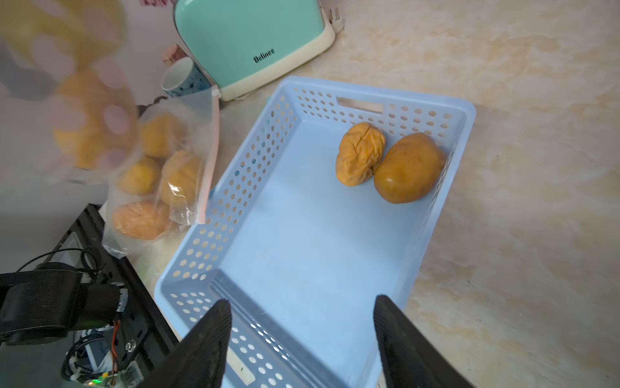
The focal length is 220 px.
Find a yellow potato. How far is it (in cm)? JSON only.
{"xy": [362, 144], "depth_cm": 27.9}
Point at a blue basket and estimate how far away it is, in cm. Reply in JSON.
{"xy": [302, 245], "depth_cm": 30.9}
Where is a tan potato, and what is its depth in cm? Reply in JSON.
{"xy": [408, 173], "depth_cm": 24.3}
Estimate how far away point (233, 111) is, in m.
0.483
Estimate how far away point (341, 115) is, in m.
0.331
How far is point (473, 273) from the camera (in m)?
0.230
